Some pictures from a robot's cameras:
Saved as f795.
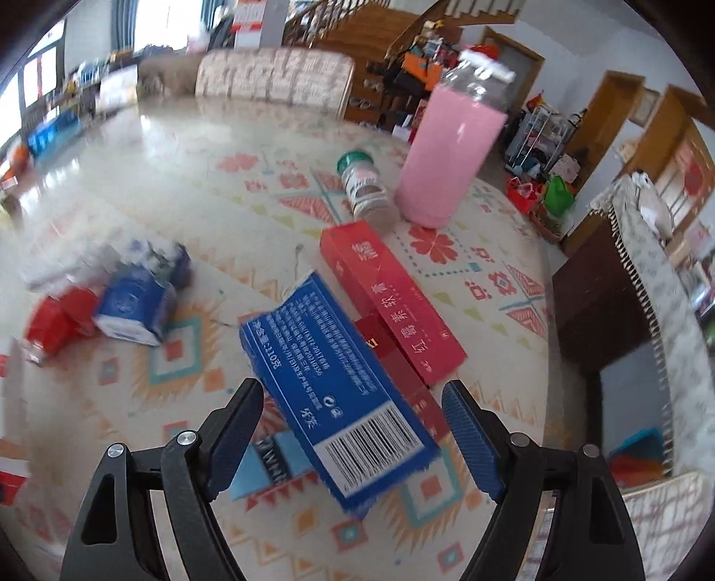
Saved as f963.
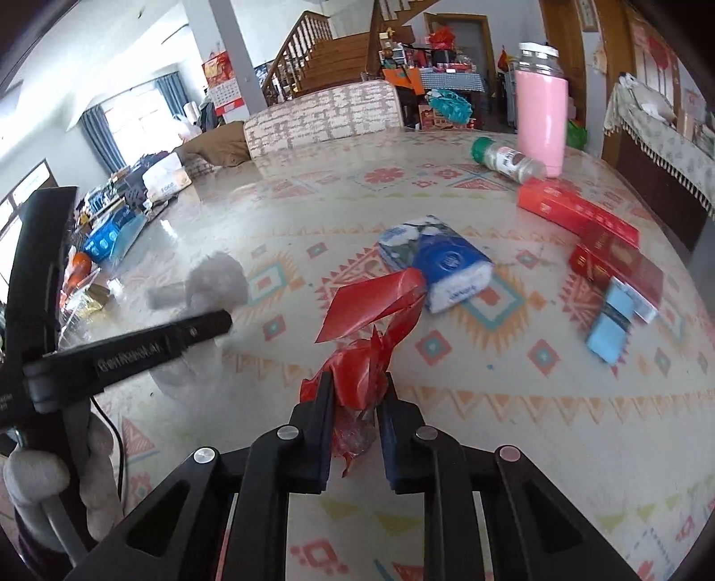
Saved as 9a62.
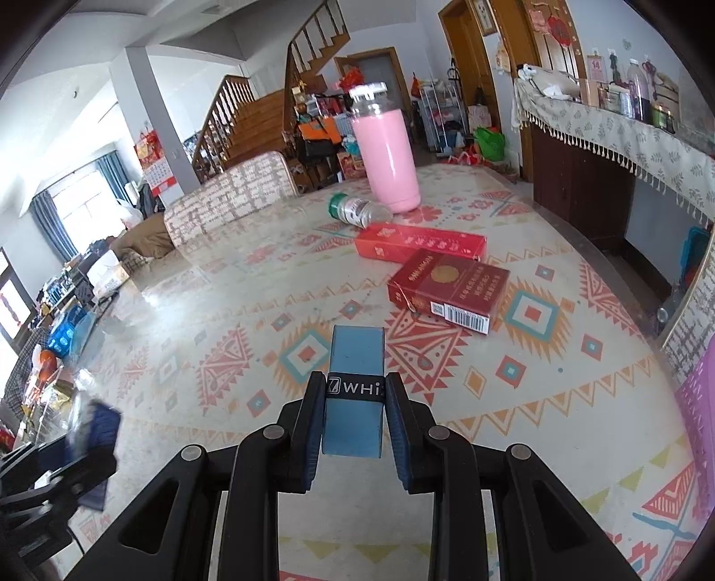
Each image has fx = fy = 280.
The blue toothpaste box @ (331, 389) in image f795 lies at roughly 0.10 m from the camera.
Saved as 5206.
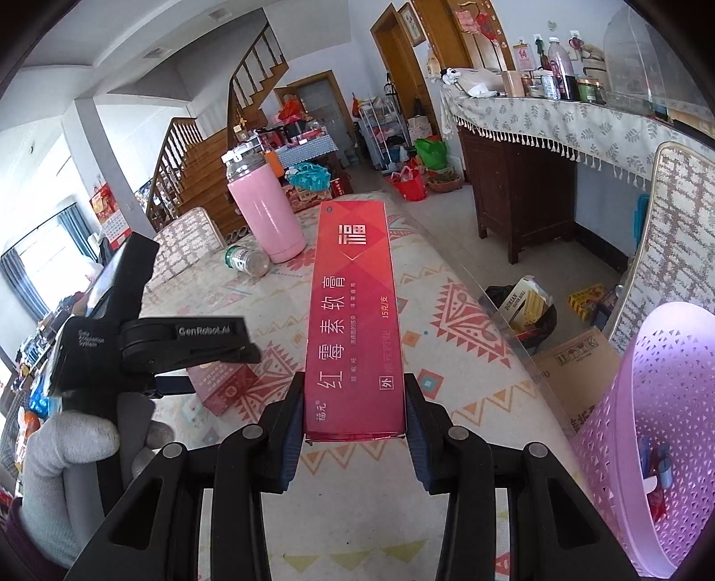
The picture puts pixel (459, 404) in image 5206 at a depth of 0.16 m.
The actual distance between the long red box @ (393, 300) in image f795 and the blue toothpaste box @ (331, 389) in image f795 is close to 0.10 m.
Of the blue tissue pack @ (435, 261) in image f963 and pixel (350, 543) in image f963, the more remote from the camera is the blue tissue pack @ (435, 261) in image f963.
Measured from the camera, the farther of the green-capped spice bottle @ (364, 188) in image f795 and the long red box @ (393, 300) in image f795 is the green-capped spice bottle.
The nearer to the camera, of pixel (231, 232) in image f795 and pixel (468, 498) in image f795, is pixel (468, 498) in image f795.
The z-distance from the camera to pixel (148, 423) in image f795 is 0.12 m.
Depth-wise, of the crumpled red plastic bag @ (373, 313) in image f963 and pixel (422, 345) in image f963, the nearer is the crumpled red plastic bag @ (373, 313) in image f963.
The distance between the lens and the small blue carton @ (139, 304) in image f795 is 0.13 m.
